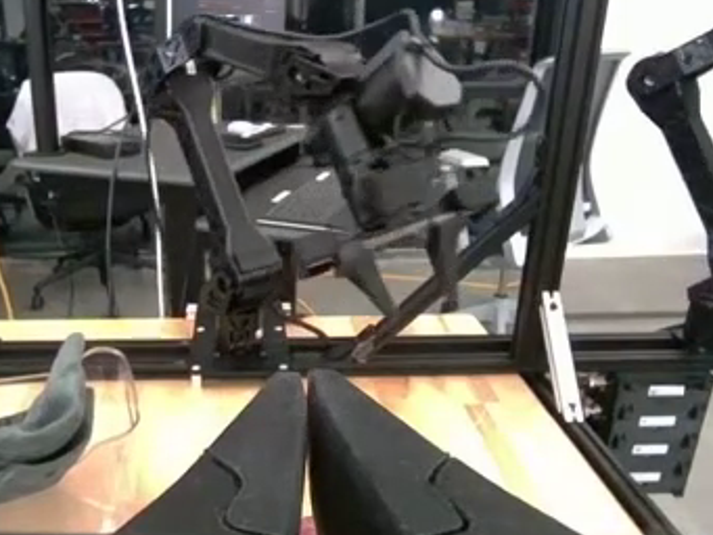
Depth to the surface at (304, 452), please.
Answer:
Roughly 76 millimetres.
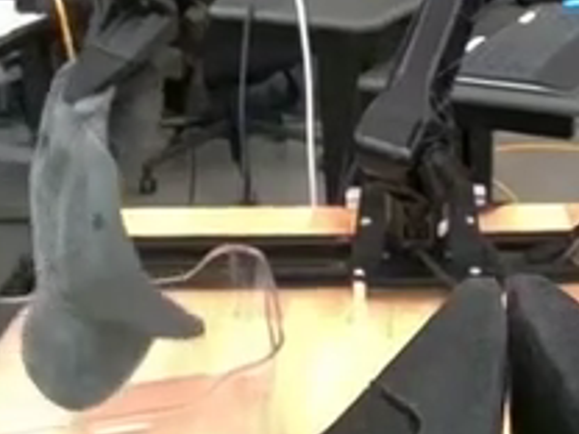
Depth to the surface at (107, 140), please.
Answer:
Roughly 515 millimetres.
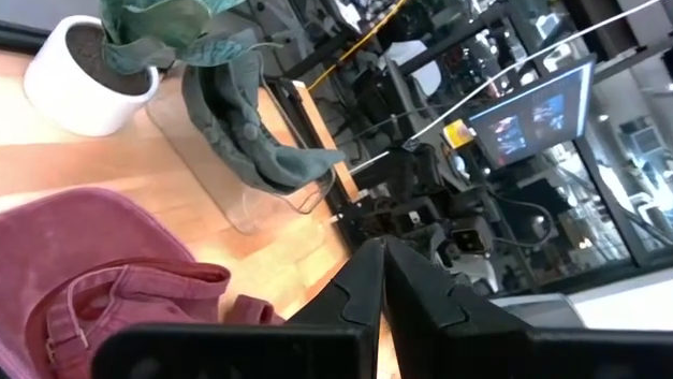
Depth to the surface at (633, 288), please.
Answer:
Roughly 2697 millimetres.
